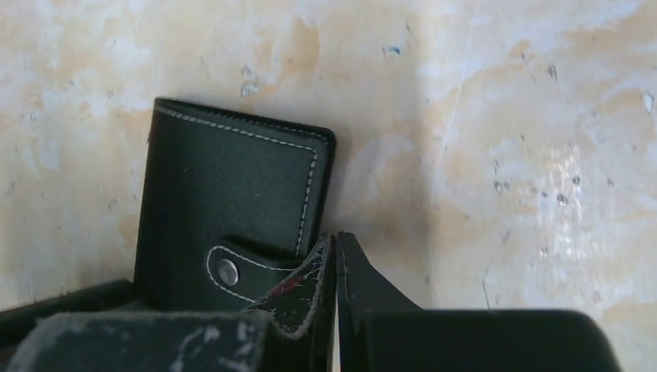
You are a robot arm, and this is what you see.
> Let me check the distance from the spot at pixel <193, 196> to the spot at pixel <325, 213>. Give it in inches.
Best guess: 2.1 inches.
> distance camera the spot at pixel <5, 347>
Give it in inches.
About 5.8 inches.
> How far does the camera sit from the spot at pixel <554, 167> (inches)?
It's roughly 5.1 inches from the lens.
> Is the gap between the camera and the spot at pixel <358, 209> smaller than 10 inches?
Yes
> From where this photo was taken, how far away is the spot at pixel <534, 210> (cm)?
About 13.2 centimeters.
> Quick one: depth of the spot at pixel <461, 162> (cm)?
Roughly 13.7 centimeters from the viewpoint.
